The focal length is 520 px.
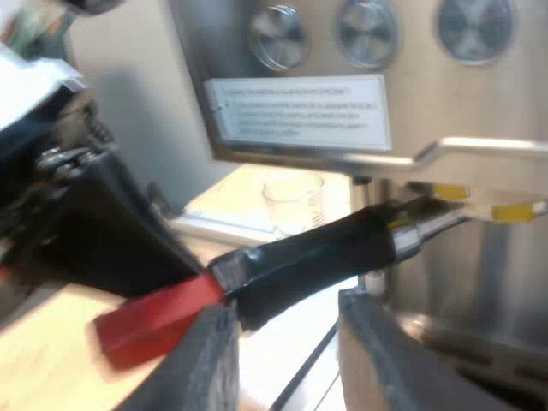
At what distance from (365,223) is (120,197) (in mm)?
116

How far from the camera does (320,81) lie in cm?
17.2

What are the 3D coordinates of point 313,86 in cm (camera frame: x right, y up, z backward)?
(1.1, 4.3, -17.5)

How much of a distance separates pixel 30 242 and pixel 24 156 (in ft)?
0.108

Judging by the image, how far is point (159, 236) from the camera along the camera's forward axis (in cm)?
20.2

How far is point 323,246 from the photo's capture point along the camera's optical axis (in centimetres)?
23.8

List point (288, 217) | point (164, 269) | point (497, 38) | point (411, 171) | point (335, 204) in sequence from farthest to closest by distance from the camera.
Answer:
point (335, 204), point (288, 217), point (164, 269), point (411, 171), point (497, 38)

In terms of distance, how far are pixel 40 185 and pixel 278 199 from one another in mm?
284

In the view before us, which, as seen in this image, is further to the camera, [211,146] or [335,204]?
[335,204]

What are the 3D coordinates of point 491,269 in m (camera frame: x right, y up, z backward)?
(0.119, -0.031, -0.300)

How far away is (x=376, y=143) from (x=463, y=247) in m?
0.154

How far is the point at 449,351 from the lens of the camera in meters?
0.322

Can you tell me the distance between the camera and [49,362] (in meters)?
0.466

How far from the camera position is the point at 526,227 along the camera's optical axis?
0.901 feet

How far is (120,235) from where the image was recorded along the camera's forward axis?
19.6cm

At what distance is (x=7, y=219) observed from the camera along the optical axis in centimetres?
17.8

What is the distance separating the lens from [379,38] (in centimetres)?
15.4

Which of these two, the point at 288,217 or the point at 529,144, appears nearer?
the point at 529,144

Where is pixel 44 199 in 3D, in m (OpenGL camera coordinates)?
(-0.082, 0.006, -0.182)

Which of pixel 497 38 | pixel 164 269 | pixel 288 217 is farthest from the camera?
pixel 288 217

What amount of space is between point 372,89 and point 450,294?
0.655 ft

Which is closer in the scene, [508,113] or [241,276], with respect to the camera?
[508,113]

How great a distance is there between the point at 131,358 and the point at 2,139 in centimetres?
9.1
